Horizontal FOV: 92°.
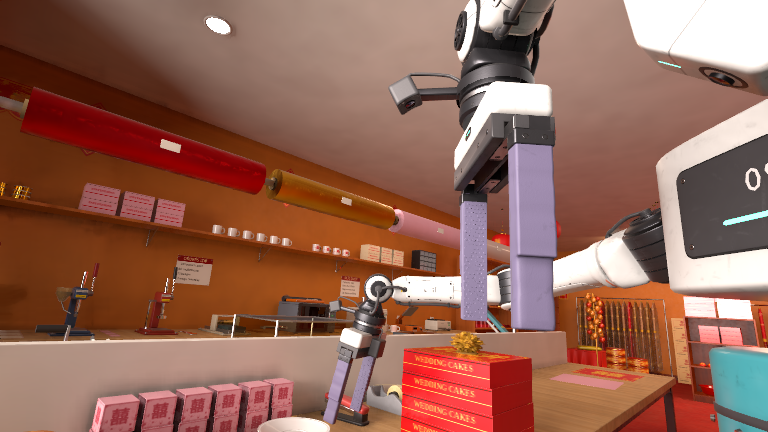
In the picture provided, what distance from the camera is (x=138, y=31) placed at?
2.346 m

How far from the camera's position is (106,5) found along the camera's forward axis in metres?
2.147

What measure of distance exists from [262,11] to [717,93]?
3.097 m

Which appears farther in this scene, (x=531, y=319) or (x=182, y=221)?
(x=182, y=221)

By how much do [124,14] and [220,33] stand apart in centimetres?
54.0

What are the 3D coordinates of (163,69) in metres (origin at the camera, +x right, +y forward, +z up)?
(-1.623, 2.732, 1.079)

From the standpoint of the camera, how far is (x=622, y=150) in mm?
3581

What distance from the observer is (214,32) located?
7.541 feet

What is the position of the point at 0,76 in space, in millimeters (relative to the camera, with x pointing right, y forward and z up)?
(-2627, 2542, 956)

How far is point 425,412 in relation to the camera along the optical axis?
33.51 inches

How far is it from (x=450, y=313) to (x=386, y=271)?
1.656 m

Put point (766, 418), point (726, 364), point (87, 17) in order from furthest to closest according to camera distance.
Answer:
point (87, 17) > point (726, 364) > point (766, 418)

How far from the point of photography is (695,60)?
397mm

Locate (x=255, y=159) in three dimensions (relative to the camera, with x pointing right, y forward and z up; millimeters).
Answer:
(-1335, 3854, 587)

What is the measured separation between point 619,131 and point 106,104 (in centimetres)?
427.5

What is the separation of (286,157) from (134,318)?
6.850 ft

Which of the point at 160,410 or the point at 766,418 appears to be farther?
the point at 160,410

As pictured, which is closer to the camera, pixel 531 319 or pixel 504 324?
pixel 531 319

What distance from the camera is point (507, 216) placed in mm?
6300

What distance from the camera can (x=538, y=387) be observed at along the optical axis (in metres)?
1.592

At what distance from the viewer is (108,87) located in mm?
2990

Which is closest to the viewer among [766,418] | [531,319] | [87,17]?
[531,319]

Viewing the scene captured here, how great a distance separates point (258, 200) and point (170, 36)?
5.763 ft
